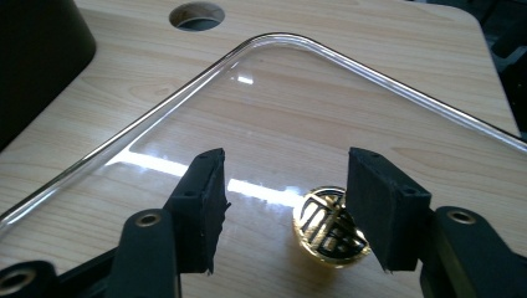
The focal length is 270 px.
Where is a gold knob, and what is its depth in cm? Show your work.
Position in the image: (323, 231)
Opposite edges: (311, 190), (344, 266)
Apparent size = √((344 − 311)² + (266 − 190)²) = 83 px
Actual size ≈ 3.7 cm
Depth = focal length × actual size / apparent size = 270 × 3.7 / 83 = 12.0 cm
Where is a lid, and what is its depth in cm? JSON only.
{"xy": [298, 104], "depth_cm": 18.5}
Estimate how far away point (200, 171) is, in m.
0.084
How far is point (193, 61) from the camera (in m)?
0.208
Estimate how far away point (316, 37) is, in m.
0.230
